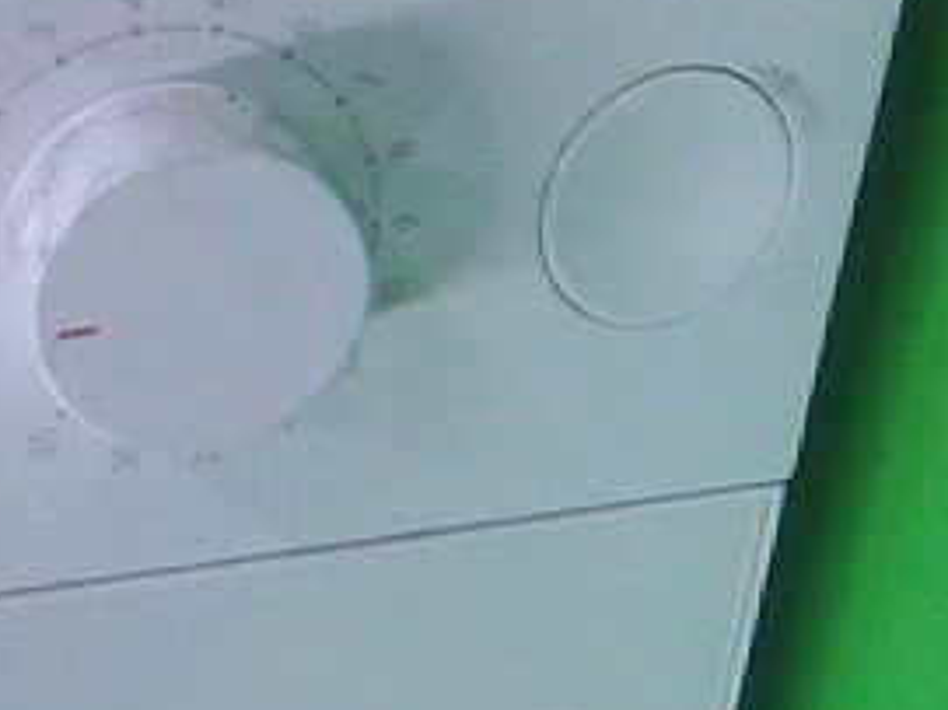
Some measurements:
**Is the round button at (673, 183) narrow enough to fit between fingers with a 8 cm opening? Yes or no?**
yes

**Compared with the timer dial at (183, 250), which side is the round button on in the image, left or right?**
right

